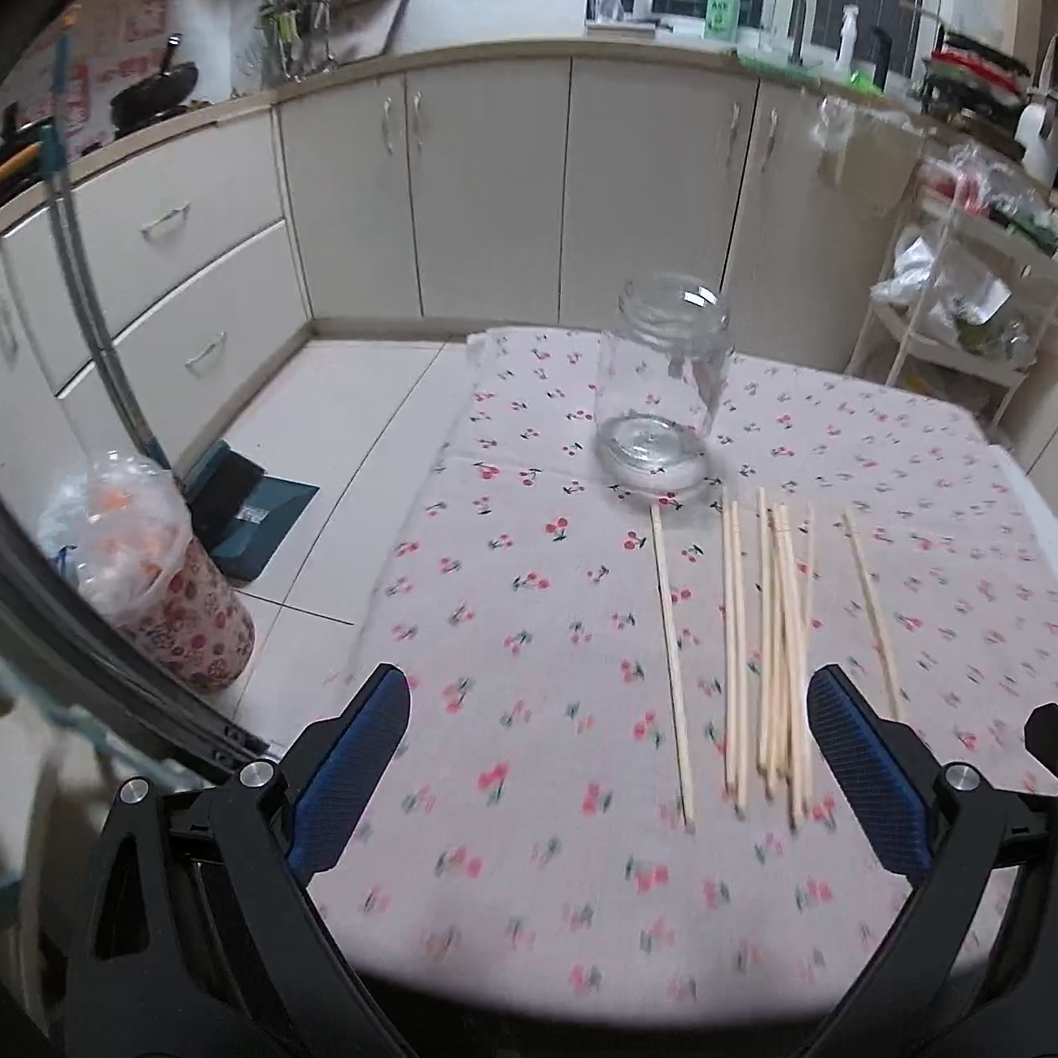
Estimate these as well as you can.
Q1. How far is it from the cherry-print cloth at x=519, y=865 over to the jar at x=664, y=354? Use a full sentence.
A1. The real-world distance between the cherry-print cloth at x=519, y=865 and the jar at x=664, y=354 is approximately 27 centimetres.

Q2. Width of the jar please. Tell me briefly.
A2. The estimated width of the jar is 8 centimetres.

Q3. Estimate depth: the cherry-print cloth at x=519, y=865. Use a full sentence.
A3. Along the camera's viewing axis, the cherry-print cloth at x=519, y=865 is 18 centimetres out.

